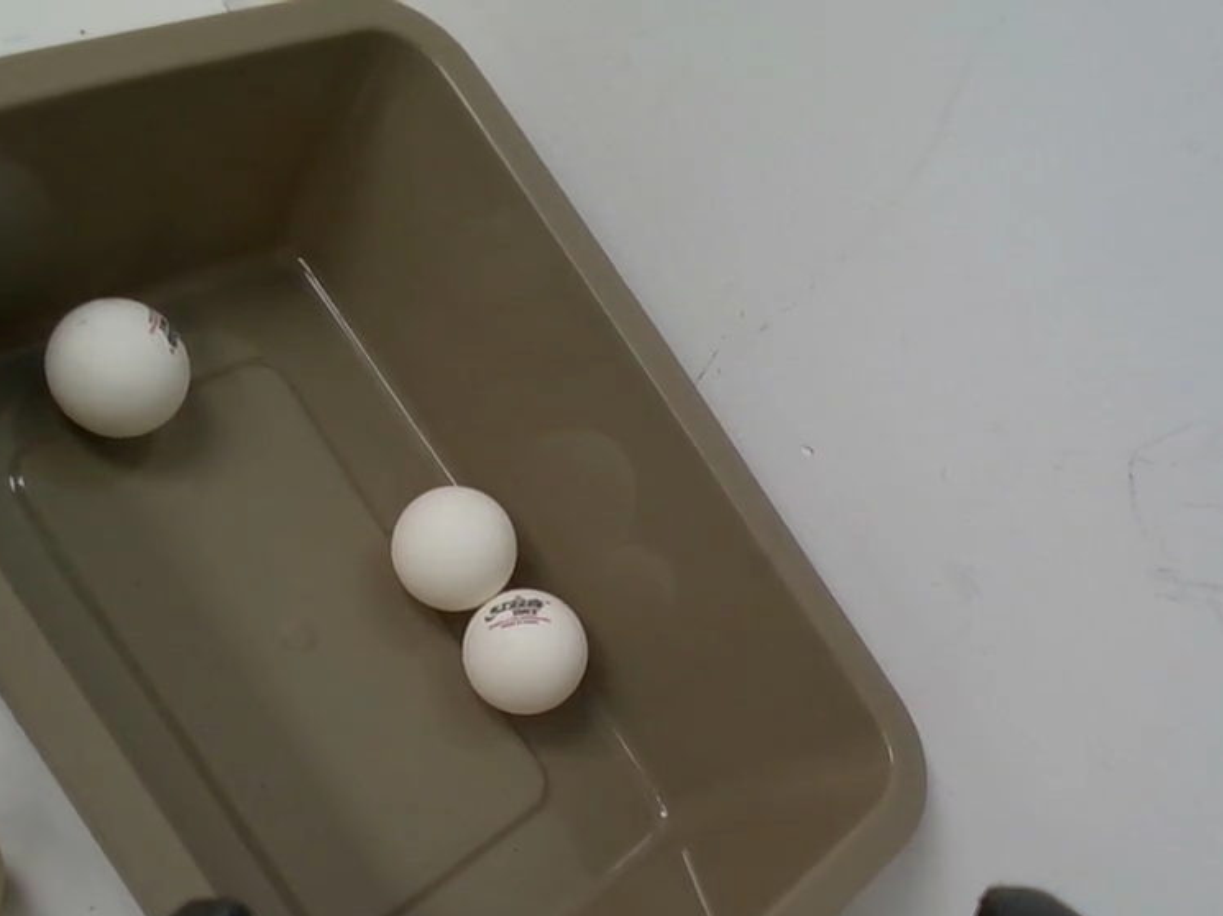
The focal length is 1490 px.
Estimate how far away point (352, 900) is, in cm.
43.8
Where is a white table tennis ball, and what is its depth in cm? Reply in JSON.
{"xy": [117, 366], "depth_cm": 42.6}
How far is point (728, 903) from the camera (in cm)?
42.8
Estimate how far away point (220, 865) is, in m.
0.422
